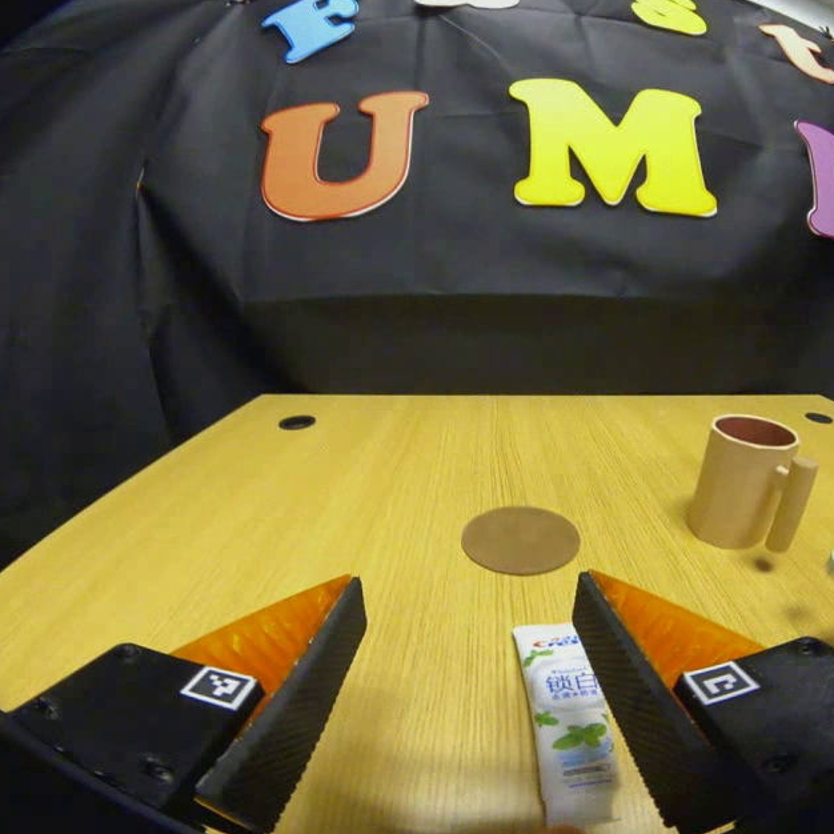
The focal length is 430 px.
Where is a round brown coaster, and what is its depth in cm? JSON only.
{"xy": [518, 540], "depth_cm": 29.7}
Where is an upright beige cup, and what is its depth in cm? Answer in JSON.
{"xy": [745, 481], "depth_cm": 25.2}
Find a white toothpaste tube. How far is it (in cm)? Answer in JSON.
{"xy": [566, 720], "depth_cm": 13.8}
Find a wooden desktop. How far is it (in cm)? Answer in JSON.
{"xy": [372, 480], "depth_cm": 39.0}
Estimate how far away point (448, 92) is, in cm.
50.5
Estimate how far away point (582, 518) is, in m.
0.323
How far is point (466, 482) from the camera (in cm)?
38.8
